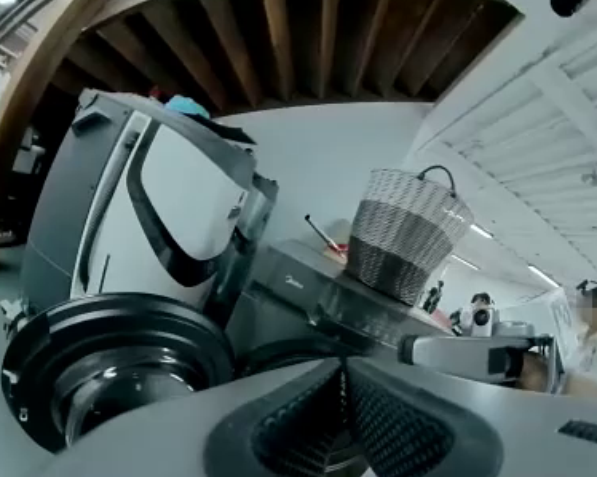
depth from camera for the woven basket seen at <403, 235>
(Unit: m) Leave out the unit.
0.727
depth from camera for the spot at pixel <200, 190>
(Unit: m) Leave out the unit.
0.708
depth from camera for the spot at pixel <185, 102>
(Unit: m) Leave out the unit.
0.846
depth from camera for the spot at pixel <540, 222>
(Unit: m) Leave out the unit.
2.455
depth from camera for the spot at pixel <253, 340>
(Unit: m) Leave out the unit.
0.584
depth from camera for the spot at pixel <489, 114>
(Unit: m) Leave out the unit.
1.615
